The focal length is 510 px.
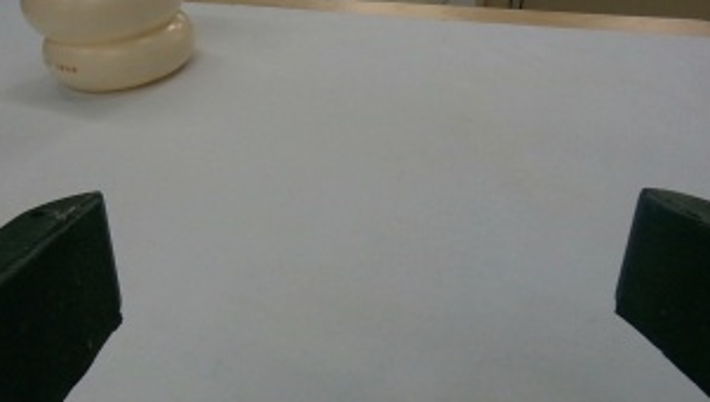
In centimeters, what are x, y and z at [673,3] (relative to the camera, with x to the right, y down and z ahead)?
(76.9, -47.7, 128.2)

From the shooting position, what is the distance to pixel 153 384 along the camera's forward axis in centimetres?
15.5

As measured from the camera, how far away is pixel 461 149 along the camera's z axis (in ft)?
0.833

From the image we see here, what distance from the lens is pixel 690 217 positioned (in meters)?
0.078

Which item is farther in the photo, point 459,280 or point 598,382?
point 459,280

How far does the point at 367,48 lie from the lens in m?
0.373

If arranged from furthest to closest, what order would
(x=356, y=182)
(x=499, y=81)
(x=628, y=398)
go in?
(x=499, y=81) > (x=356, y=182) > (x=628, y=398)

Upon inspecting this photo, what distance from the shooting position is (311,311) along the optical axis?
0.575 feet

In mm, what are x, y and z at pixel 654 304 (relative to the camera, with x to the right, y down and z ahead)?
(49, 17, 85)

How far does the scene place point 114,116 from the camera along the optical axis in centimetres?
30.9

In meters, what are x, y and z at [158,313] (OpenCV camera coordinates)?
(-0.070, 0.040, 0.178)

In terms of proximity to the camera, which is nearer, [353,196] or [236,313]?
[236,313]

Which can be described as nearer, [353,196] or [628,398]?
[628,398]

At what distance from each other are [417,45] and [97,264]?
1.063ft

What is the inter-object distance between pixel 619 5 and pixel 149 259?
145.5 centimetres

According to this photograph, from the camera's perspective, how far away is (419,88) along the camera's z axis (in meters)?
0.312

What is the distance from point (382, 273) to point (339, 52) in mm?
224

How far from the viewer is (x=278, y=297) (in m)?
0.181

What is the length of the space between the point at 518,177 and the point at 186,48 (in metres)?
0.244

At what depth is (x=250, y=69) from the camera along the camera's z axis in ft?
1.164

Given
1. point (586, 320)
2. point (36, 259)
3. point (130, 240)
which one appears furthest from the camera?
point (130, 240)

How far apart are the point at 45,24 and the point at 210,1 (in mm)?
252

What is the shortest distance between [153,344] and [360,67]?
235 millimetres
